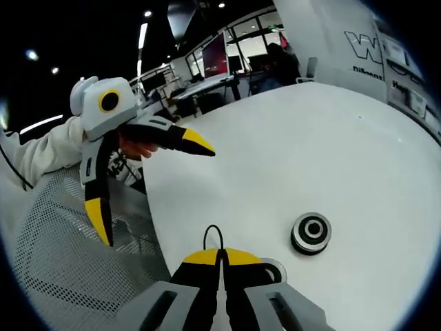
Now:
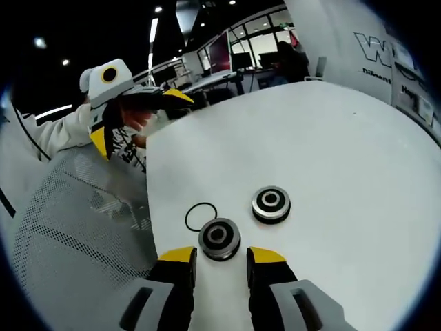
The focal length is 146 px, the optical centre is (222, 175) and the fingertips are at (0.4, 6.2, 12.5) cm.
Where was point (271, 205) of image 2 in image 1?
[315, 236]
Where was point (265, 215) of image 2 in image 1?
[308, 248]
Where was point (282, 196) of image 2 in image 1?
[325, 225]
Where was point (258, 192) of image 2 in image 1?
[298, 221]
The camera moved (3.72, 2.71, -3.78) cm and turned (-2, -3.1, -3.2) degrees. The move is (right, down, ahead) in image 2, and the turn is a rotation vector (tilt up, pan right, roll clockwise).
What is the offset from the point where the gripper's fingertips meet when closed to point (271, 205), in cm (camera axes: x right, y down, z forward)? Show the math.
In image 1: (315, 236)
Lens distortion: too large to triangulate
Estimated depth ≈ 14.0 cm
Right of the camera ≈ 5.0 cm
Down from the camera ≈ 3.0 cm
Offset = (right, down, depth) - fingertips = (5.0, 3.0, 14.0) - (0.4, 6.2, 12.5) = (4.6, -3.2, 1.5) cm
If I closed now, would that point be between the fingertips? no
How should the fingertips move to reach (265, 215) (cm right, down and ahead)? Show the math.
In image 1: (308, 248)
Lens distortion: too large to triangulate
Estimated depth ≈ 13.8 cm
Right of the camera ≈ 4.4 cm
Down from the camera ≈ 4.0 cm
Offset = (right, down, depth) - fingertips = (4.4, 4.0, 13.8) - (0.4, 6.2, 12.5) = (4.0, -2.2, 1.3) cm
If I closed now, would that point be between the fingertips? no
